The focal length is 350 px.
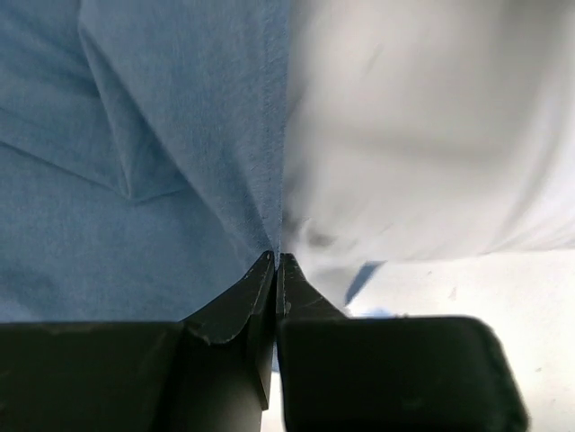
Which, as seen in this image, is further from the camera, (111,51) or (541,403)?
(541,403)

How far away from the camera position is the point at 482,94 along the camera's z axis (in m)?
0.218

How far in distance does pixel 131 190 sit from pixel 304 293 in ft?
0.750

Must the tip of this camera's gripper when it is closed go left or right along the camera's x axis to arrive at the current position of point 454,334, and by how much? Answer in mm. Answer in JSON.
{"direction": "right", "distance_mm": 21}

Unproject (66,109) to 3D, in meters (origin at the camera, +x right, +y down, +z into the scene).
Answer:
(-0.171, -0.085, 0.266)

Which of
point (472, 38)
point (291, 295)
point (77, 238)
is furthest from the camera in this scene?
point (77, 238)

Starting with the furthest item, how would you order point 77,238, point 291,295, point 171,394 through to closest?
point 77,238, point 291,295, point 171,394

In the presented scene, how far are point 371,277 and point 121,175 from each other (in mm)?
235

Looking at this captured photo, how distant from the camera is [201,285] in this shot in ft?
0.993

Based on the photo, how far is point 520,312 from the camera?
358mm

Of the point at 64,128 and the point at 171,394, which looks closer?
the point at 171,394

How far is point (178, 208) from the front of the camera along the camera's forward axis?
0.959ft

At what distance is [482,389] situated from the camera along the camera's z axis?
0.098ft

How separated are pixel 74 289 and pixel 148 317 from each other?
6.5 centimetres

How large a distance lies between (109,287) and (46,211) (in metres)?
0.079

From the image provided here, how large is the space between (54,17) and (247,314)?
0.298m

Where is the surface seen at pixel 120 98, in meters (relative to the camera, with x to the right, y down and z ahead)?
(-0.121, -0.087, 0.249)

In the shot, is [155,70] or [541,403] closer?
[155,70]

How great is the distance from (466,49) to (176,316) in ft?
0.955

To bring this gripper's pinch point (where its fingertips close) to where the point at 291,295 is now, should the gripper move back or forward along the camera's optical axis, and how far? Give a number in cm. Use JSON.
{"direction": "back", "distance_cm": 5.4}

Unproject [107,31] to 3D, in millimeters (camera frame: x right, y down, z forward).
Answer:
(-120, -125, 229)

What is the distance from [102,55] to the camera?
9.37 inches

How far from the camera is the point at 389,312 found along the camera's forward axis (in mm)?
336

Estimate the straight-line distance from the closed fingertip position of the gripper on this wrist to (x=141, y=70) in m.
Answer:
0.166

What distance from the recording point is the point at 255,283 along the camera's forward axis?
4.18 inches

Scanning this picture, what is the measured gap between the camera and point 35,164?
10.83 inches

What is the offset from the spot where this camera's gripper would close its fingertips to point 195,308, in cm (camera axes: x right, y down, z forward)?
(-7.6, 5.9, 15.4)
